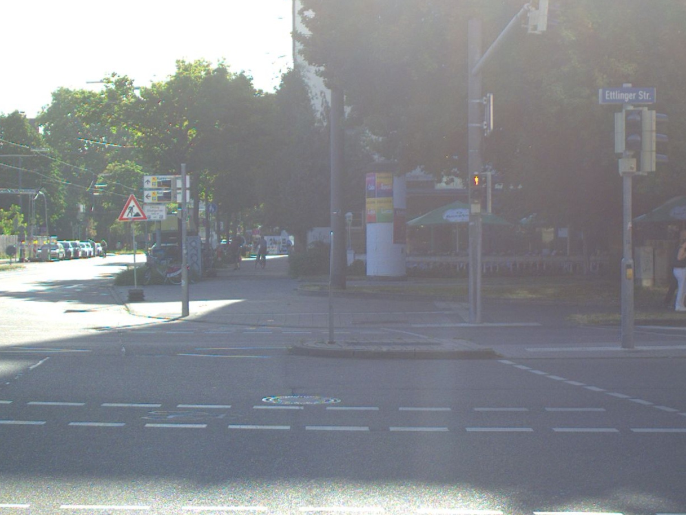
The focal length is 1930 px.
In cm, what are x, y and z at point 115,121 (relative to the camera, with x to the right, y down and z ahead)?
(-930, -553, 7898)

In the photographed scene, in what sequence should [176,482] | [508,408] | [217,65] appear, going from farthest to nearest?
[217,65] → [508,408] → [176,482]

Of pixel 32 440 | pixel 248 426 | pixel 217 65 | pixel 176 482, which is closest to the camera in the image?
pixel 176 482

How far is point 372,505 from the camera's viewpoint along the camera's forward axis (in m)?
11.8

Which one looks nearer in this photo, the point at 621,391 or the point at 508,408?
the point at 508,408

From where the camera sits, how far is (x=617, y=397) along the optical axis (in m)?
19.5

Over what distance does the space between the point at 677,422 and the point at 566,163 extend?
30307 mm

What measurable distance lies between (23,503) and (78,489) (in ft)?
2.76

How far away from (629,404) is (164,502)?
26.4ft

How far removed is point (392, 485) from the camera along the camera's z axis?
41.7 ft

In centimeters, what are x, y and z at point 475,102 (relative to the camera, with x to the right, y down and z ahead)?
(319, -369, 4658)

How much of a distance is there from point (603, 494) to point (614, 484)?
2.16 feet

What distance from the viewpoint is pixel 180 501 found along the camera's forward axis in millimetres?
11736

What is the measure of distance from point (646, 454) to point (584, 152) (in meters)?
34.3

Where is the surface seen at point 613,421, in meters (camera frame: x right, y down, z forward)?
(2.41, 1.45, 17.24)

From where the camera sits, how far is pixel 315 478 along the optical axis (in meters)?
13.0

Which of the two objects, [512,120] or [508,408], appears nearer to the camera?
[508,408]

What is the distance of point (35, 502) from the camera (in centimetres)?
1173

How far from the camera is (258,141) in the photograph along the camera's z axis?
247 feet

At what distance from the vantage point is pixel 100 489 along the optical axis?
12280 mm

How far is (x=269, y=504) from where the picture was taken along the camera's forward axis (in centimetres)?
1182

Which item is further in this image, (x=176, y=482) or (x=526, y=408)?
(x=526, y=408)

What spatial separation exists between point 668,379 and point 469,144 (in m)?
24.7
